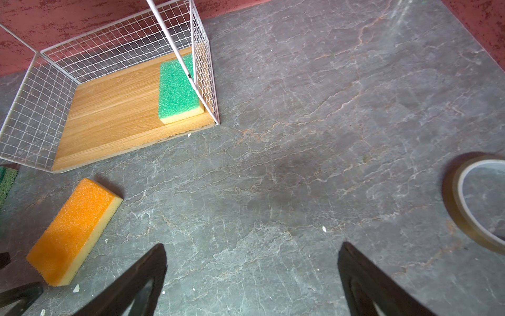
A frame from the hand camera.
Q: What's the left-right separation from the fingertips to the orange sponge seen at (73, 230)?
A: For the orange sponge seen at (73, 230): 23.8 centimetres left.
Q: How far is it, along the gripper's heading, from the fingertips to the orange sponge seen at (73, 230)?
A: Estimated 11.3 centimetres.
